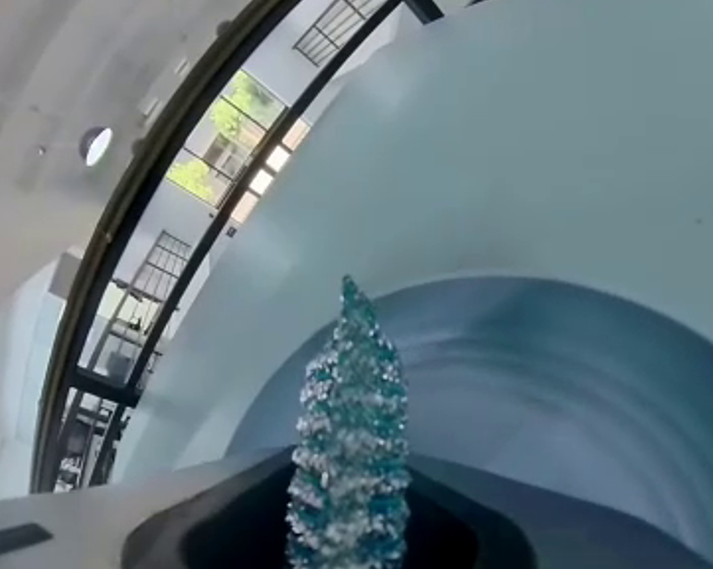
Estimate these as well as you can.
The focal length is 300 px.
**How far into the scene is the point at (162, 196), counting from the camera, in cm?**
582.4 centimeters

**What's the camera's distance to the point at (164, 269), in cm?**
509.4 centimeters

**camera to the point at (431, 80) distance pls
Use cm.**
30.5 centimeters

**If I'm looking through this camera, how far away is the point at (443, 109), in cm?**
25.7 centimeters

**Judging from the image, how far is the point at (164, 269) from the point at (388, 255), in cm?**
613.3 centimeters

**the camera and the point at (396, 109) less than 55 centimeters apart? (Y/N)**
Y

